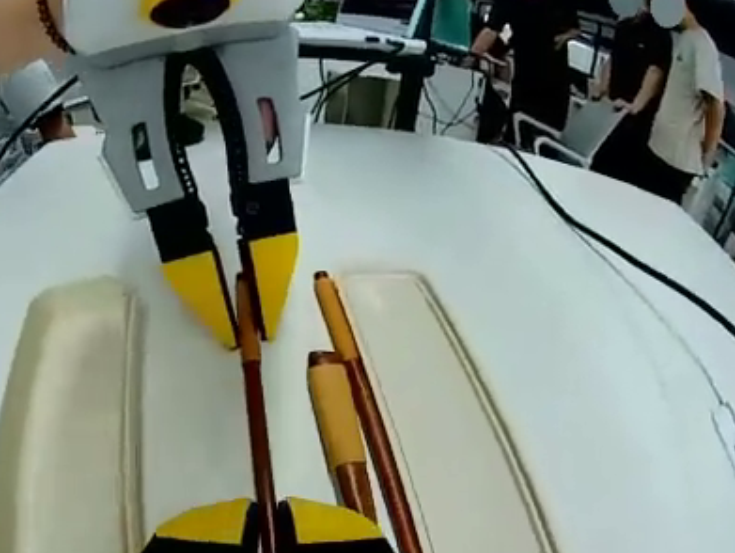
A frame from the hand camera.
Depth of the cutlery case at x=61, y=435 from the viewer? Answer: 10.9 cm
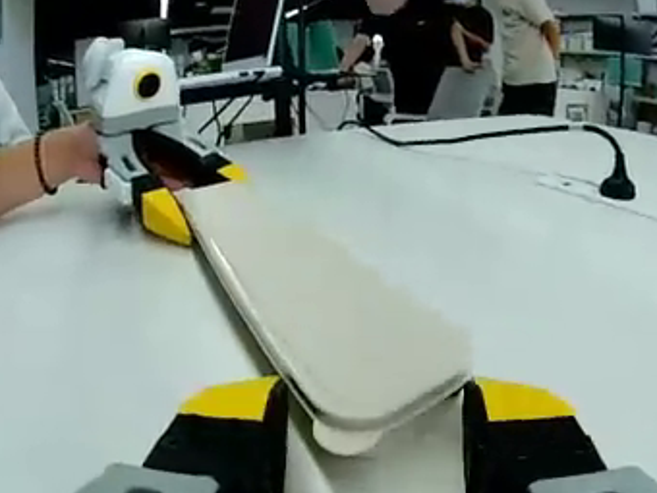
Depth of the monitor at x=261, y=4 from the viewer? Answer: 65.8 cm
